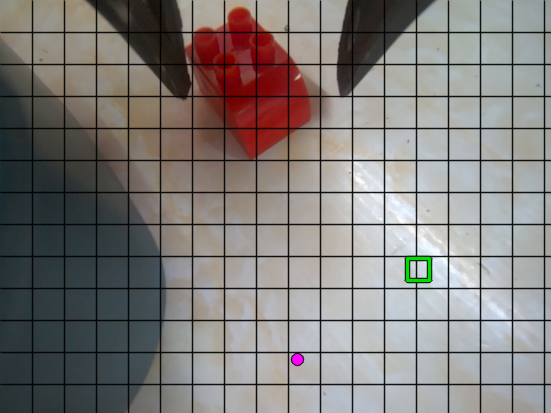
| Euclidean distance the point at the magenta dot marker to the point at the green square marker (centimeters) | 5.0 |
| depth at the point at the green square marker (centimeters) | 8.3 |
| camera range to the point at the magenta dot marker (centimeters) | 7.4 |
